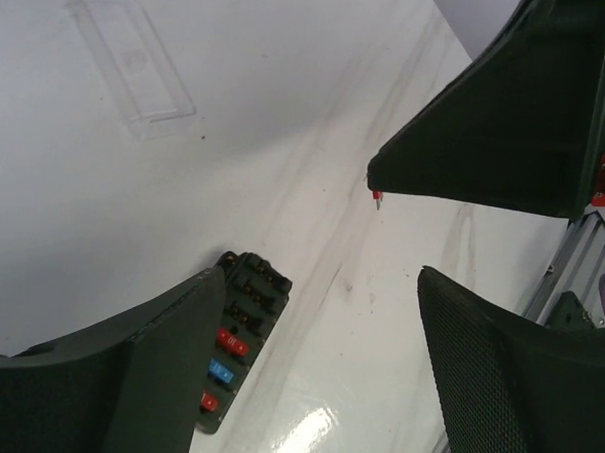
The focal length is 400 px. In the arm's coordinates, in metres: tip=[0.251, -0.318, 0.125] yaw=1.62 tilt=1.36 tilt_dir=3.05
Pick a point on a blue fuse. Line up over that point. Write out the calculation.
Blue fuse: pixel (219, 371)
Going straight down, the gripper lands at: (201, 324)
Gap right in the image ≈ 0.001 m
Gap up in the image ≈ -0.029 m
Image right, in the arm's axes = (cos(yaw), sin(yaw)) = (cos(1.62), sin(1.62)) = (-0.049, 0.999)
Image up, in the arm's axes = (-sin(yaw), cos(yaw)) = (-0.999, -0.049)
Move = gap right × image right + gap up × image up = 0.001 × (-0.049, 0.999) + (-0.029) × (-0.999, -0.049) = (0.029, 0.002) m
Goal = tip + move = (0.251, -0.318) + (0.029, 0.002) = (0.280, -0.316) m
Distance to move = √(0.029² + 0.002²) = 0.029 m
Lined up before moving (within 0.02 m)? 0.029 ≥ 0.02, so no
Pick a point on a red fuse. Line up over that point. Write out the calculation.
Red fuse: pixel (228, 340)
Going straight down, the gripper lands at: (201, 324)
Gap right in the image ≈ 0.004 m
Gap up in the image ≈ -0.014 m
Image right, in the arm's axes = (cos(yaw), sin(yaw)) = (cos(1.62), sin(1.62)) = (-0.049, 0.999)
Image up, in the arm's axes = (-sin(yaw), cos(yaw)) = (-0.999, -0.049)
Move = gap right × image right + gap up × image up = 0.004 × (-0.049, 0.999) + (-0.014) × (-0.999, -0.049) = (0.014, 0.005) m
Goal = tip + move = (0.251, -0.318) + (0.014, 0.005) = (0.265, -0.313) m
Distance to move = √(0.014² + 0.005²) = 0.015 m
Lined up before moving (within 0.02 m)? 0.015 < 0.02, so yes
